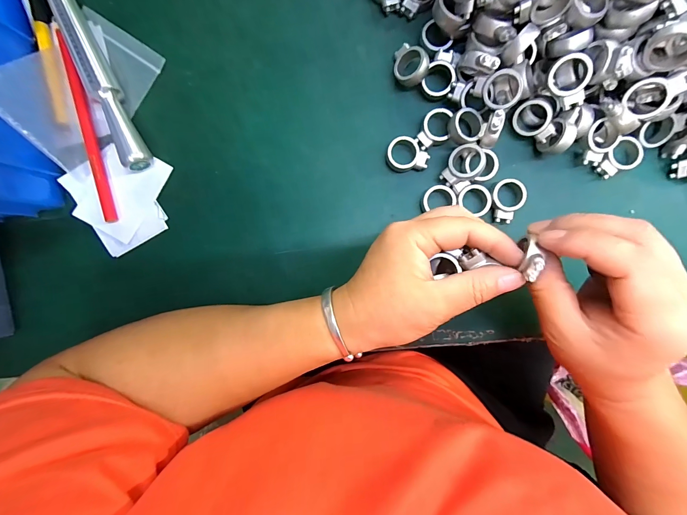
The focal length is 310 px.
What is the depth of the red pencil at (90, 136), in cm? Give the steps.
Edges: (61, 30), (112, 222)
Actual span parallel to the image plane ≈ 16.0 cm
Span in pixels = √((112 − 61)² + (222 − 30)²) = 199 px
Depth = focal length × actual span / span in pixels = 310 × 16.0 / 199 = 24.9 cm
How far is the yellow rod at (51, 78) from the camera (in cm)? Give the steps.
Edges: (41, 21), (66, 123)
Actual span parallel to the image plane ≈ 8.4 cm
Span in pixels = √((66 − 41)² + (123 − 21)²) = 105 px
Depth = focal length × actual span / span in pixels = 310 × 8.4 / 105 = 24.8 cm
